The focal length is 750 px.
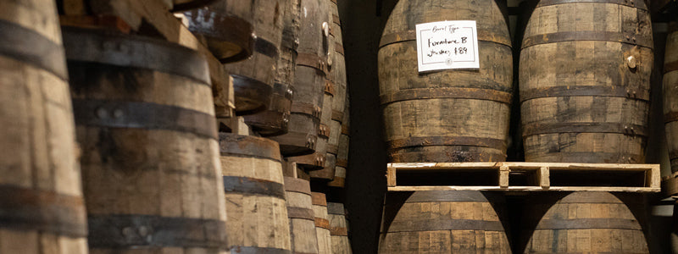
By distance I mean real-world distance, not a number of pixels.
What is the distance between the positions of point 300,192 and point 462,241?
1974 mm

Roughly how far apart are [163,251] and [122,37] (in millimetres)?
428

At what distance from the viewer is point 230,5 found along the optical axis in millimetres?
2000

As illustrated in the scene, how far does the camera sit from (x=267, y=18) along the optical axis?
2598mm

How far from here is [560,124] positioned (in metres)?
5.62

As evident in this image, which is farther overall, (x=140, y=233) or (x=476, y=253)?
(x=476, y=253)

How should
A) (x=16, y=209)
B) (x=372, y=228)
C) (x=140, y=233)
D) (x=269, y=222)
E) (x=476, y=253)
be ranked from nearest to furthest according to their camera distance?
(x=16, y=209)
(x=140, y=233)
(x=269, y=222)
(x=476, y=253)
(x=372, y=228)

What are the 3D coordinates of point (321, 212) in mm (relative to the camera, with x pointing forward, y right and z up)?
(4629, -107, -530)

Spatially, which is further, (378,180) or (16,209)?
(378,180)

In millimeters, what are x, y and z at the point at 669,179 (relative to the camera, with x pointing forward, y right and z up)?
(5703, 2511, -402)

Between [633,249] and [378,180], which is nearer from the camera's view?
[633,249]

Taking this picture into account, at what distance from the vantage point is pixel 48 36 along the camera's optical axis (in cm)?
109

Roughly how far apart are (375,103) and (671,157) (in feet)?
8.81

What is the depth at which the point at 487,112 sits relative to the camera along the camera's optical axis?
5.73 metres

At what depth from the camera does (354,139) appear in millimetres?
7355

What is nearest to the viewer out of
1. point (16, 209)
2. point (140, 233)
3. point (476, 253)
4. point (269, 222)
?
point (16, 209)

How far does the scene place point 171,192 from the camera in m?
1.45

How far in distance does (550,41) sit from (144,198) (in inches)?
188

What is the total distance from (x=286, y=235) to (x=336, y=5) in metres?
4.08

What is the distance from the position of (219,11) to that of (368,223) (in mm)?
5444

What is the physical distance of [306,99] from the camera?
13.5ft

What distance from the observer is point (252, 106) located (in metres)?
2.66

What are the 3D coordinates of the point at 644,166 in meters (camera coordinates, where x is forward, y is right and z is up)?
(5.36, 2.18, -0.28)
